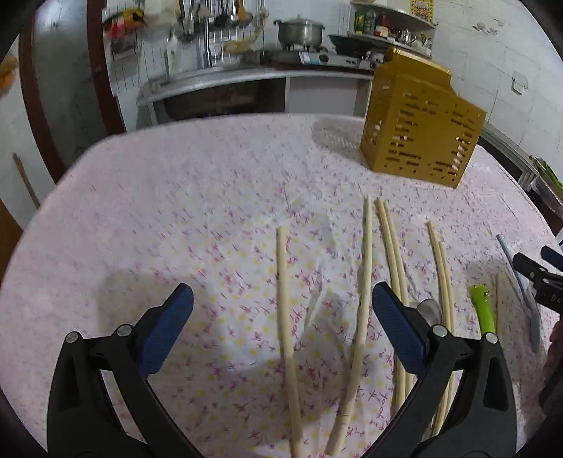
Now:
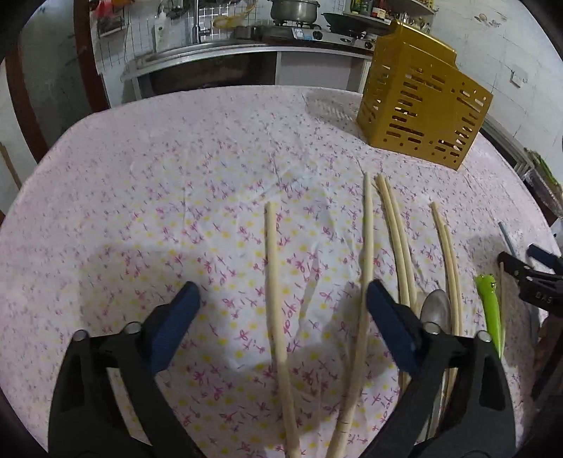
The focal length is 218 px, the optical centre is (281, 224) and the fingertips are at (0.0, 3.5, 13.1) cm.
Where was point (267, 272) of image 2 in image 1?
[278, 285]
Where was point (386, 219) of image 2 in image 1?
[383, 239]
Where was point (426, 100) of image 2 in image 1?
[421, 124]
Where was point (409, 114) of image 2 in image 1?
[406, 140]
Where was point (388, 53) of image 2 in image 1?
[385, 82]
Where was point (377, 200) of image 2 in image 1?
[376, 222]
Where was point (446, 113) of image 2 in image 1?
[442, 135]
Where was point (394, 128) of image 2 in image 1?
[393, 154]
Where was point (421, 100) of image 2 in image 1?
[417, 125]
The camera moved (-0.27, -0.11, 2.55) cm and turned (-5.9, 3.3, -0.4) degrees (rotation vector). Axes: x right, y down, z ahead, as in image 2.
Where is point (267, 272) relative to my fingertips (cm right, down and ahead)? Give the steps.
Same point in image 1: (278, 285)
Lens distortion: too large to triangulate
Depth by eye ≈ 12.4 cm
Right of the camera = (x − centre x) × depth / focal length = (267 − 281) × 12.4 / 218 = -0.8 cm
Down from the camera = (y − centre y) × depth / focal length = (272 − 224) × 12.4 / 218 = 2.7 cm
From the fingertips = (right, down, depth) − fingertips = (-0.8, 2.7, 12.4) − (0.0, 3.5, 13.1) = (-0.8, -0.8, -0.7) cm
Between the fingers? yes
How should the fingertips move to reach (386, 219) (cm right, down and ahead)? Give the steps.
Same point in image 1: (383, 239)
Lens distortion: small
Without the rotation = (383, 239) rotated by (5.9, -3.3, 0.4) degrees = (368, 217)
Shift in x = 368 − 386 = -18 px
Pixels from centre = 368 − 281 = 87 px
Depth = (focal length × move right − pixels from centre × move ahead) / shift = (218 × (-0.27) − 87 × 2.55) / (-18) = (-58.86 − 221.85) / (-18) = -280.71 / (-18) = 15.6 cm
Right of the camera ≈ 8.2 cm
Down from the camera ≈ -0.4 cm
From the fingertips = (right, down, depth) − fingertips = (8.2, -0.4, 15.6) − (0.0, 3.5, 13.1) = (8.2, -3.9, 2.5) cm
Between the fingers? no
